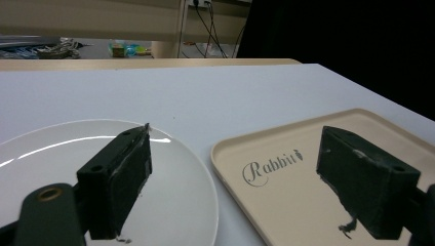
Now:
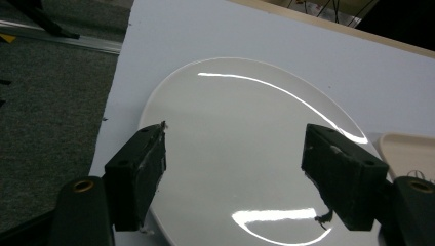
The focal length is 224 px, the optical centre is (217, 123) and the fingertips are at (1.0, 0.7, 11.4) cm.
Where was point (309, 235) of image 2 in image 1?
out of view
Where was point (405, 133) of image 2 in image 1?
[238, 135]
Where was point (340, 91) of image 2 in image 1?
[184, 118]
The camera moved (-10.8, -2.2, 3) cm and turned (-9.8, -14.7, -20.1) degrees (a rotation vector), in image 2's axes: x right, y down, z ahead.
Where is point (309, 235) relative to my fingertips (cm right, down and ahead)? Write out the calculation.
Same point in image 1: out of view, so can't triangulate
Depth by eye ~ 15.1 cm
Right of the camera ~ 6.3 cm
Down from the camera ~ 7.7 cm
Offset = (right, down, depth) - fingertips = (6.3, 7.7, 15.1) - (1.0, 0.7, 11.4) = (5.3, 7.0, 3.7) cm
Would closing now pinch that exact spot? no
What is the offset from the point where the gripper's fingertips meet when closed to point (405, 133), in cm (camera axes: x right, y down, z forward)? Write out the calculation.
Same point in image 1: (238, 135)
Lens distortion: small
Corrected for the turn = (238, 135) rotated by (9.8, 14.7, 20.1) degrees = (299, 114)
Disparity in x = 299 - 405 = -106 px
Pixels from centre = 299 - 217 = 82 px
Depth = (focal length * move right - pixels from centre * move ahead) / disparity = (224 * (-10.8) - 82 * 3) / (-106) = (-2419.2 - 246) / (-106) = -2665.2 / (-106) = 25.1 cm
Right of the camera ~ 21.4 cm
Down from the camera ~ 1.2 cm
Offset = (right, down, depth) - fingertips = (21.4, 1.2, 25.1) - (1.0, 0.7, 11.4) = (20.4, 0.5, 13.7) cm
Would closing now pinch that exact spot? no
